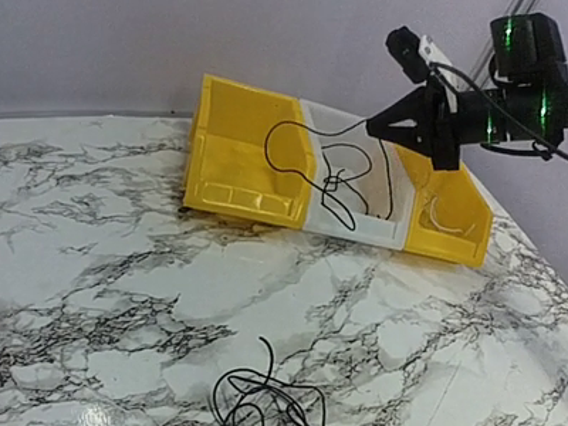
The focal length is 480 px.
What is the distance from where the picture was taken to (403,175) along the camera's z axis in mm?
531

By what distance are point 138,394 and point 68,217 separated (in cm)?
18.6

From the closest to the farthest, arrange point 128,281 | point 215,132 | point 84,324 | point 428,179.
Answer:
1. point 84,324
2. point 128,281
3. point 215,132
4. point 428,179

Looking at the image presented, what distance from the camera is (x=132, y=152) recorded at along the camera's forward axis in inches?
20.36

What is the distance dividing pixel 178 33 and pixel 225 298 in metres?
0.335

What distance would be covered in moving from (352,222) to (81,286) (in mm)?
274

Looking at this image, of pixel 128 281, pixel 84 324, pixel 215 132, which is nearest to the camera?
pixel 84 324

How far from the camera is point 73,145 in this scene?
49.4 centimetres

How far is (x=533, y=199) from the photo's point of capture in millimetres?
767

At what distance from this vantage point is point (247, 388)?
14.01 inches

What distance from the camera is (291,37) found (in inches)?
24.63

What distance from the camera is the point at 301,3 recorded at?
59.3 cm

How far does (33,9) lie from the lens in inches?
17.56

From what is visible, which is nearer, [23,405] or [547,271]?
[23,405]

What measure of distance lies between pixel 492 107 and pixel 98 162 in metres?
0.411

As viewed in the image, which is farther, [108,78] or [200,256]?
[108,78]

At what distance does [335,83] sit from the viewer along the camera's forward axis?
718 mm

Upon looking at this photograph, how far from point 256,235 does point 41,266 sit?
0.707 feet

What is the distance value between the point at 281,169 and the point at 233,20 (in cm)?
20.4

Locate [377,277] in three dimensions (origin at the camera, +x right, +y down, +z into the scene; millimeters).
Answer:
(101, 69, 509)

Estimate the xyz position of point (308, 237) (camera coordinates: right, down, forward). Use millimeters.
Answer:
(27, 27, 518)

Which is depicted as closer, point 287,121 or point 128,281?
point 128,281

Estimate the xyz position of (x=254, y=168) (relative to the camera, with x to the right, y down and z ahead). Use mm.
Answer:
(-35, -53, 572)
